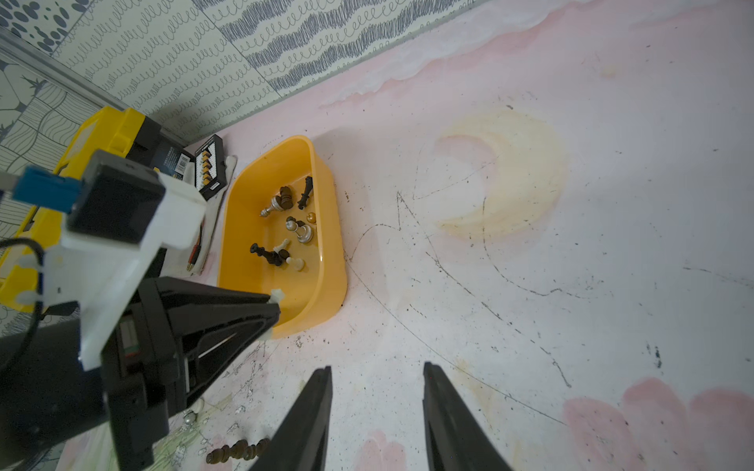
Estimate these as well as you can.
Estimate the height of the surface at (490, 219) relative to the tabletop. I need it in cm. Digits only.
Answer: 0.0
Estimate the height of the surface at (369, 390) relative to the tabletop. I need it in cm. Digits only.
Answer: 0.0
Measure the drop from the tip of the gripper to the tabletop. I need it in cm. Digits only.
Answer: 17.0
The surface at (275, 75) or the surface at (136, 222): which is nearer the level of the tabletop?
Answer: surface at (275, 75)
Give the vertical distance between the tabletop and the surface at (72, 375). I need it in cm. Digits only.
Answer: 20.6
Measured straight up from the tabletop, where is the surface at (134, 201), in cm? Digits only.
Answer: 22.4
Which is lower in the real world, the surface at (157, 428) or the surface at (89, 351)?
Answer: surface at (157, 428)
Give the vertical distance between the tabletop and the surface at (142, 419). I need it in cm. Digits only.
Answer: 18.1
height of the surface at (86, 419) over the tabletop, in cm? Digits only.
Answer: 19.2
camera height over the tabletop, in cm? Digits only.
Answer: 26.6
